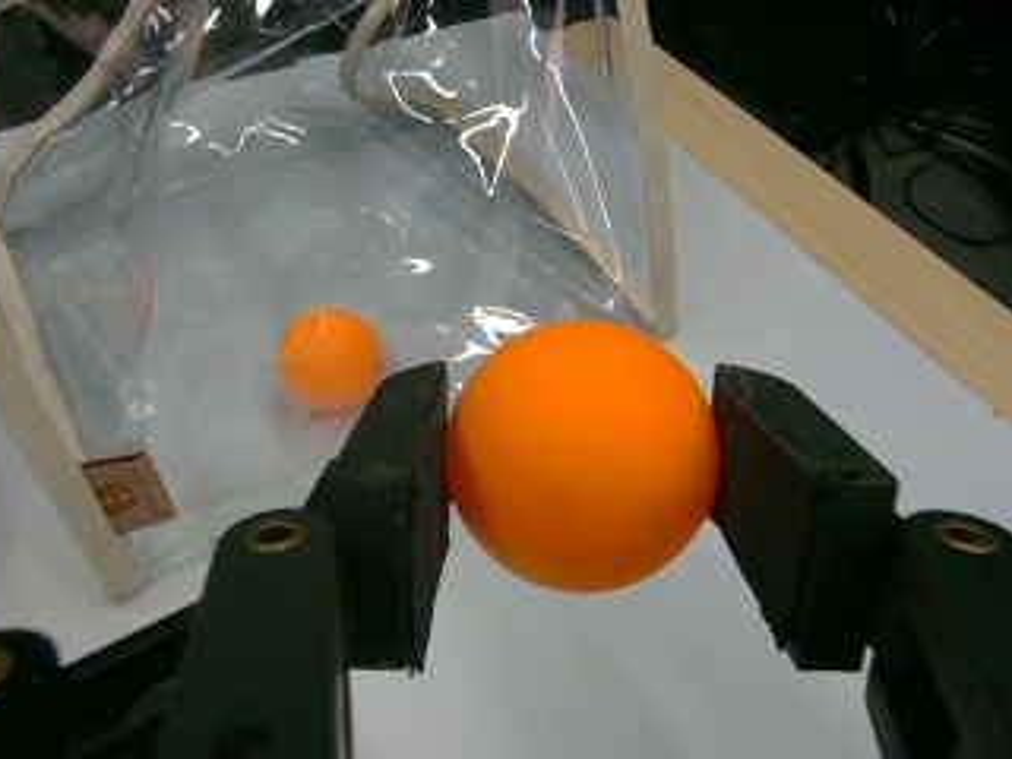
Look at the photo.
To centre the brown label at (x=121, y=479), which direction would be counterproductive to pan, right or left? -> Right
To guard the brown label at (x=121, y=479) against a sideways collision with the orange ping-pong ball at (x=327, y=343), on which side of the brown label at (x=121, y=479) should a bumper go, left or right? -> Right
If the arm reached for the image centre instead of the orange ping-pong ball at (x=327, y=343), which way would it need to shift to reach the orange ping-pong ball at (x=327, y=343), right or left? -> Left
